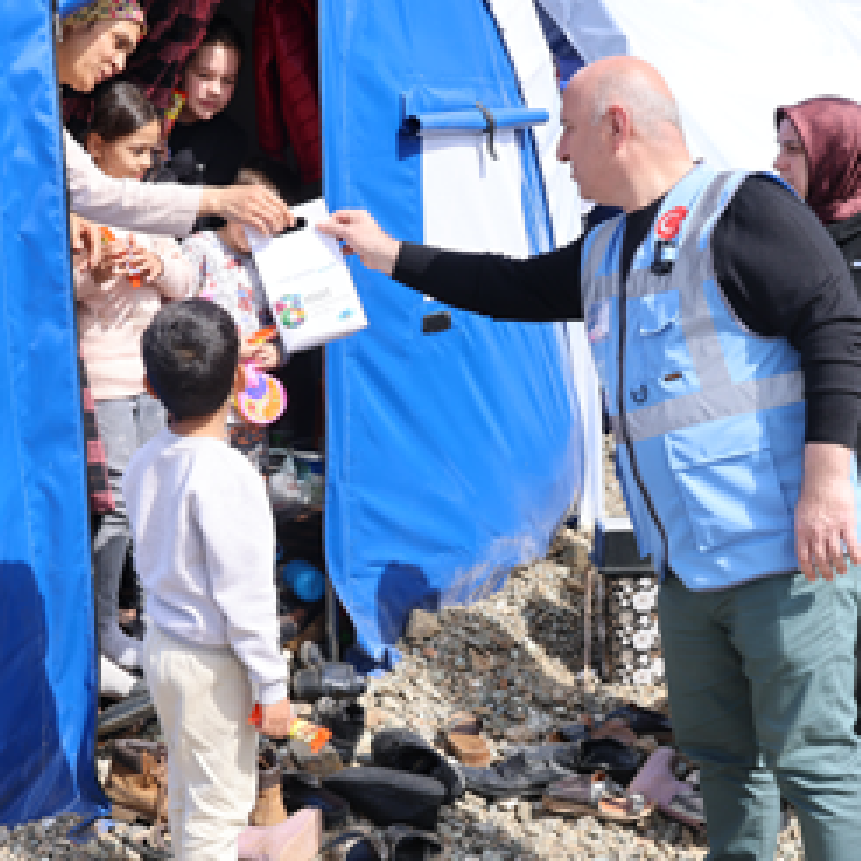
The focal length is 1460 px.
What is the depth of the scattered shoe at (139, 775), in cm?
359.9
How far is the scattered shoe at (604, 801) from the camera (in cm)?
380.7
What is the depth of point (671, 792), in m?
3.807
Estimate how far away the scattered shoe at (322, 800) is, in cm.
368.6
